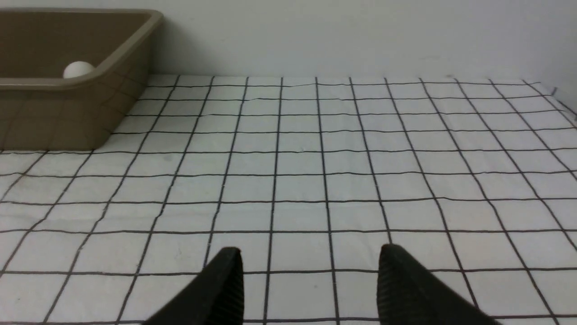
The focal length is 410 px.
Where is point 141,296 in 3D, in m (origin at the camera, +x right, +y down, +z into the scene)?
(-0.108, 0.088, 0.285)

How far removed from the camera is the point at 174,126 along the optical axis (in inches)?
18.78

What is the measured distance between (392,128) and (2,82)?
385 millimetres

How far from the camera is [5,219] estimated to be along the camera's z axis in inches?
13.71

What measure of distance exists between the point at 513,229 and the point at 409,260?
280mm

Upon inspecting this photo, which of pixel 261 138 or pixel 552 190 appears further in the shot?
pixel 261 138

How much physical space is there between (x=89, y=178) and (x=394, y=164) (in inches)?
11.74

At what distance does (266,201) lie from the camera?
36.7 centimetres

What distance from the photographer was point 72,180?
393mm

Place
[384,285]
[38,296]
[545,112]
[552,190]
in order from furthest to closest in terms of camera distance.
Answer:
[545,112] → [552,190] → [38,296] → [384,285]

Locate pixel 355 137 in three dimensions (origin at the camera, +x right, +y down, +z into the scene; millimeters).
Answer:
(64, -36, 453)

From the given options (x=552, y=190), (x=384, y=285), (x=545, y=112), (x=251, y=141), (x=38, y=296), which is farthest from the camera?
(x=545, y=112)

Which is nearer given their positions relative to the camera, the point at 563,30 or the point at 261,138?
the point at 261,138

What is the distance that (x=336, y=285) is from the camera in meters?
0.292

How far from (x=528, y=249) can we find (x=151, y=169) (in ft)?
1.124

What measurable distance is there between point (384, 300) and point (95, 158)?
1.290 ft

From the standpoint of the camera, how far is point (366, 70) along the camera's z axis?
0.576m

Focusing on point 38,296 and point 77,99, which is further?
point 77,99

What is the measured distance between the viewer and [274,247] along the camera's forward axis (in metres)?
0.321

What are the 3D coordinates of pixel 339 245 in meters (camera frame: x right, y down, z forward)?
(0.033, 0.060, 0.323)

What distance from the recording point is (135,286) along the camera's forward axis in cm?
29.3

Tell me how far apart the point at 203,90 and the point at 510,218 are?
1.303 feet

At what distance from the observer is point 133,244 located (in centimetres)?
32.4
